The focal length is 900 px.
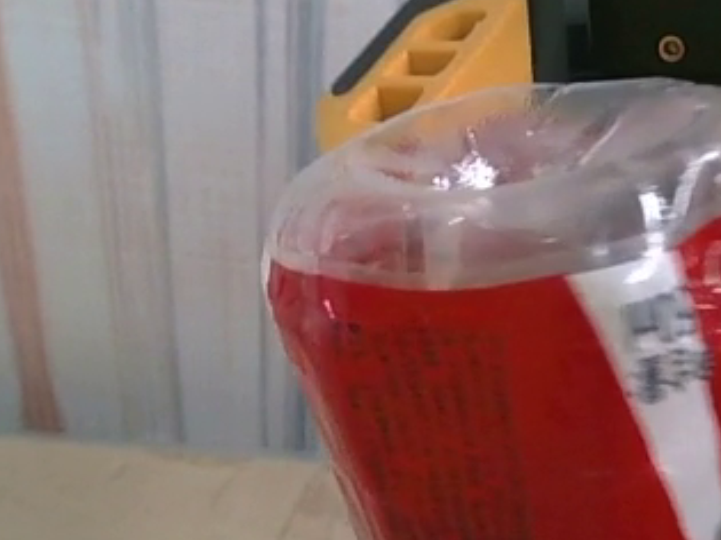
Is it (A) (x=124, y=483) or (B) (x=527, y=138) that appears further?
(A) (x=124, y=483)

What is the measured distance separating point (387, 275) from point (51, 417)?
2.531ft

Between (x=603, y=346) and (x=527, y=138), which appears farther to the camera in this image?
(x=527, y=138)

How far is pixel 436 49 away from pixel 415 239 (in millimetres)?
74

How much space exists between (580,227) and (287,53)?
57.7 centimetres

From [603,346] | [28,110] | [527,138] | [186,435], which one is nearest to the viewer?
[603,346]

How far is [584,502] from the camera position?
0.09m

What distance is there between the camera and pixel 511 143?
10.5cm

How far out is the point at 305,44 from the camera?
632 millimetres

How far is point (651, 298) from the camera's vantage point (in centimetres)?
8.1

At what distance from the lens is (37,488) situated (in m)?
0.68

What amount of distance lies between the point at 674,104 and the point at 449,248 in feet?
0.12

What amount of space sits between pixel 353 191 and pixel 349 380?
22 mm

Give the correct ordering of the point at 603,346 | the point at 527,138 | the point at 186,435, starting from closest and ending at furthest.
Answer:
1. the point at 603,346
2. the point at 527,138
3. the point at 186,435

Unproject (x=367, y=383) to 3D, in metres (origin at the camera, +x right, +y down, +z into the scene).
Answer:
(0.001, 0.012, 0.094)

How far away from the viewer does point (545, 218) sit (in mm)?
85

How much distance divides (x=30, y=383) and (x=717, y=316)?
30.49 inches

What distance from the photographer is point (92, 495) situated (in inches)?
26.46

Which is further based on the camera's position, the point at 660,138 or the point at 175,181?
the point at 175,181

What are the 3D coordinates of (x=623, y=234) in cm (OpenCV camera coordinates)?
(2.5, -0.3, 8.2)

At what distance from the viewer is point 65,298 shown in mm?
745

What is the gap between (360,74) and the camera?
157mm

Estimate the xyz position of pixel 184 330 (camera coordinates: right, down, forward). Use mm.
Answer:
(-141, 50, 749)
